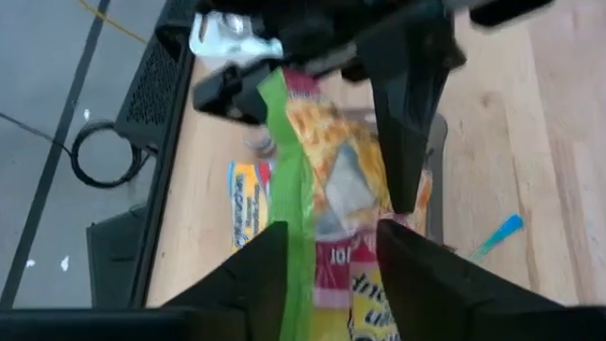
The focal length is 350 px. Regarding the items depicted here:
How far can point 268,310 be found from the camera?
74mm

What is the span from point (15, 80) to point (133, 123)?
4.882ft

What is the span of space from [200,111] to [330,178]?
0.123 m

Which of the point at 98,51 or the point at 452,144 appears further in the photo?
the point at 98,51

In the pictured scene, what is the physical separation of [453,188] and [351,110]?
0.560 feet

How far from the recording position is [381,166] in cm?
13.7

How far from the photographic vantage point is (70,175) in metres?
1.574

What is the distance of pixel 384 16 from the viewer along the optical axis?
0.148 metres

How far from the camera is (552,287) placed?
0.404 m

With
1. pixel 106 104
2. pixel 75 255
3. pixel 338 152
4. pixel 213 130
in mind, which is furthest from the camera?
pixel 106 104

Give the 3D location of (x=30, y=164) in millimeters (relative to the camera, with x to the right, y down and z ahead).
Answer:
(-1311, -31, 1635)

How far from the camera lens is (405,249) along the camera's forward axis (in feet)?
0.274

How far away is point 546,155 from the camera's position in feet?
1.497

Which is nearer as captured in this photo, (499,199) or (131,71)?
(499,199)

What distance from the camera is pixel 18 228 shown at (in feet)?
4.997

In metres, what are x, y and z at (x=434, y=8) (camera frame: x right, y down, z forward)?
(0.049, -0.060, 0.129)

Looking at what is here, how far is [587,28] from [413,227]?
22.54 inches

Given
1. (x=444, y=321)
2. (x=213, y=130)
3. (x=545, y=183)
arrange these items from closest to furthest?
1. (x=444, y=321)
2. (x=545, y=183)
3. (x=213, y=130)

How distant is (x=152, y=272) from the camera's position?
484mm

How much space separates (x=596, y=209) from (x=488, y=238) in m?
0.133

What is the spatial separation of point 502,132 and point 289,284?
1.548ft

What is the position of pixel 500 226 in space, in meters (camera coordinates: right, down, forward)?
(0.246, 0.070, 0.435)

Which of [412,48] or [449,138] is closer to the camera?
[412,48]
